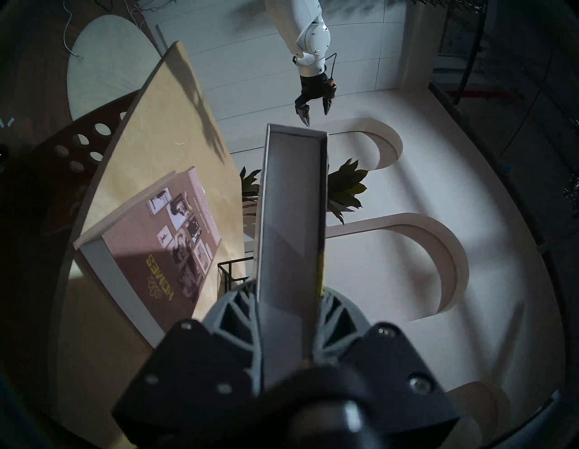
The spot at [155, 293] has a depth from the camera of 0.24 m.
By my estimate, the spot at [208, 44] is 1.85 m from the camera.
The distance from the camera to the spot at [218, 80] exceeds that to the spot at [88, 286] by 1.99 m.
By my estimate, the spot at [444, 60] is 3.24 m from the camera.
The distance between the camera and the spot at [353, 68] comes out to 2.26 m.
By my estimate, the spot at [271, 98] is 2.47 m from the camera.
